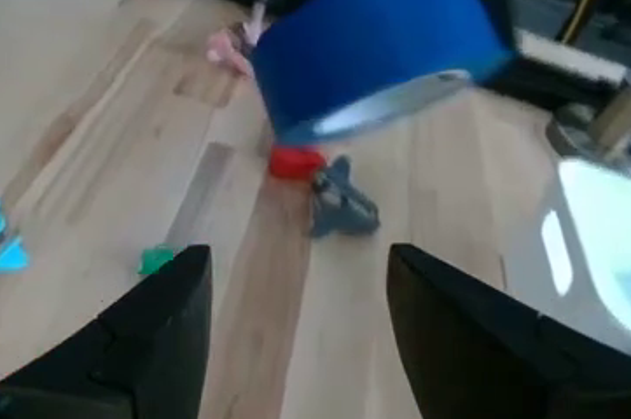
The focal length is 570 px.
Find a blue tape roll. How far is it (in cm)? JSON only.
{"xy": [388, 41], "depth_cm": 11.9}
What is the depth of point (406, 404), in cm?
29.7
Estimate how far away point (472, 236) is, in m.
0.407
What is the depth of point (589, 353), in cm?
6.4
